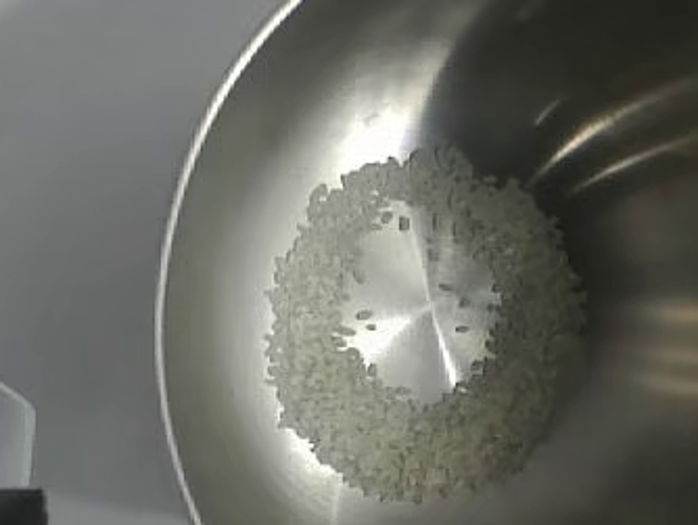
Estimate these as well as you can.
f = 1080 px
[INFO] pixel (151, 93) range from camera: 33.7 cm
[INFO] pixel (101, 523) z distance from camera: 32.9 cm
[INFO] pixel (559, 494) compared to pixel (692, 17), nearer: pixel (692, 17)
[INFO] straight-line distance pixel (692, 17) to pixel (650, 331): 10.4 cm
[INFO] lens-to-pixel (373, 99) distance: 33.7 cm
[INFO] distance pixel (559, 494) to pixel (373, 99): 14.1 cm
